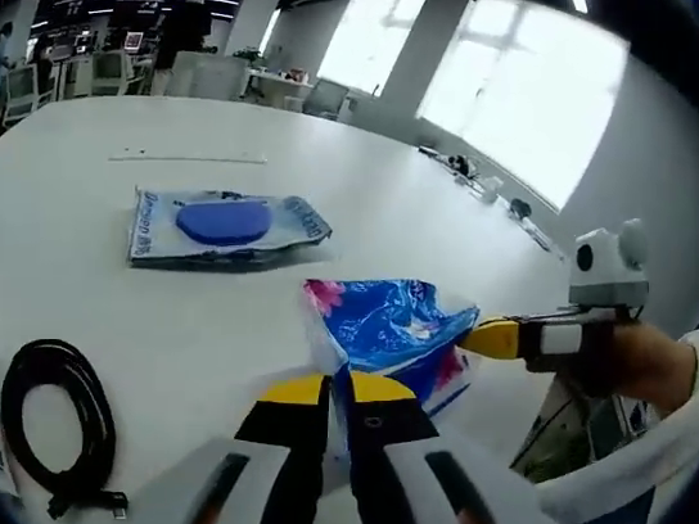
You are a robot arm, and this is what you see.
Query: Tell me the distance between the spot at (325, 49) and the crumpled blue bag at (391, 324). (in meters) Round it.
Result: 5.06
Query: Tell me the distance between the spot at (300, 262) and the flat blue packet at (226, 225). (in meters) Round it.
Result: 0.09
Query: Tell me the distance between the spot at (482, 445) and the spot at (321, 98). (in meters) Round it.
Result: 3.22
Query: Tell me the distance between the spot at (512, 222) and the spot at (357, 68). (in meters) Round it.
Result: 3.40
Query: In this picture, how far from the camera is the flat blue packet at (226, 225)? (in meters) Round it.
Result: 0.26
